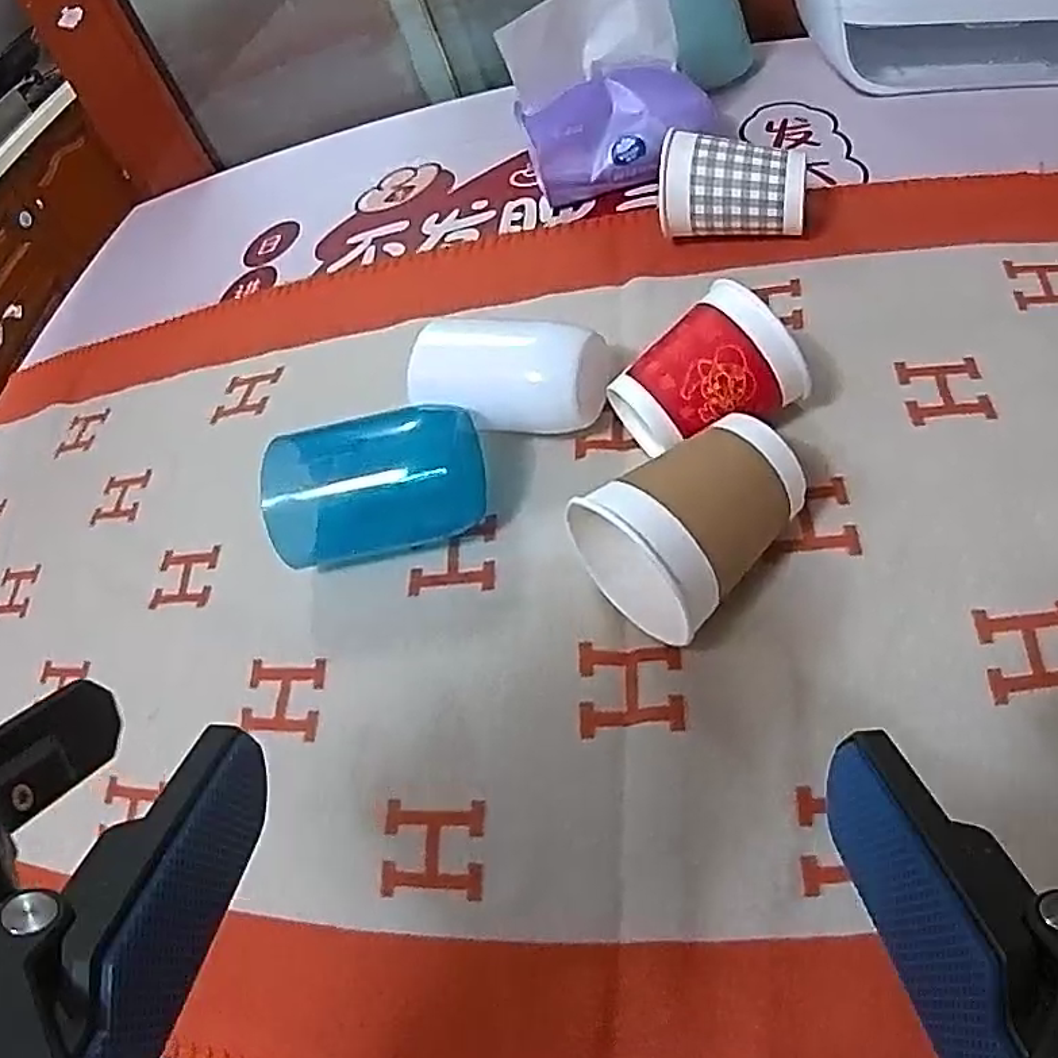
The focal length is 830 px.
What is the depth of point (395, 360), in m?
0.540
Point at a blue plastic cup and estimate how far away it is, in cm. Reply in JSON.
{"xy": [377, 484], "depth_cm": 40.6}
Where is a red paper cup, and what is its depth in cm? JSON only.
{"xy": [730, 356], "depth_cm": 37.7}
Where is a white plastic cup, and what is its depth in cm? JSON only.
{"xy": [512, 374], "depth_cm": 41.9}
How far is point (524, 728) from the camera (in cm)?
36.2
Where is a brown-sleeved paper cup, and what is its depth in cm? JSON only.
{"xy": [670, 538], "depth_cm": 32.2}
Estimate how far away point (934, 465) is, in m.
0.378
